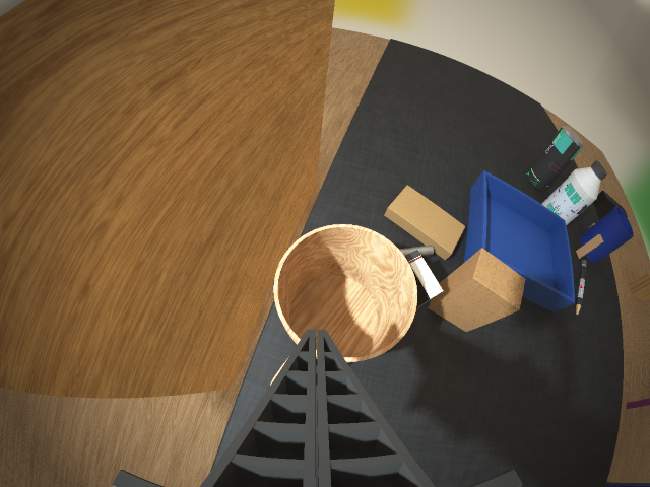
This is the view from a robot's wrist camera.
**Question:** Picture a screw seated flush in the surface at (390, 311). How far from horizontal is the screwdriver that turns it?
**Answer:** 3°.

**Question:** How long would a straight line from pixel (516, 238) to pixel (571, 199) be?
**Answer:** 13.7 cm.

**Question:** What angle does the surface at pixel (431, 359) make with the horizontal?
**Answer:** 0°.

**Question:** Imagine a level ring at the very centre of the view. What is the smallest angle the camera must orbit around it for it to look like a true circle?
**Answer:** 29°.

